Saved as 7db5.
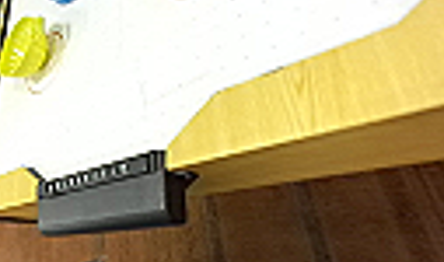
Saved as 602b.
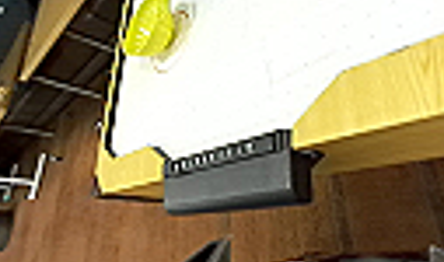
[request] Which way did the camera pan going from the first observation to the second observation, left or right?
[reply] left
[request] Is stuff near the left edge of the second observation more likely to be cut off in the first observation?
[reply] yes
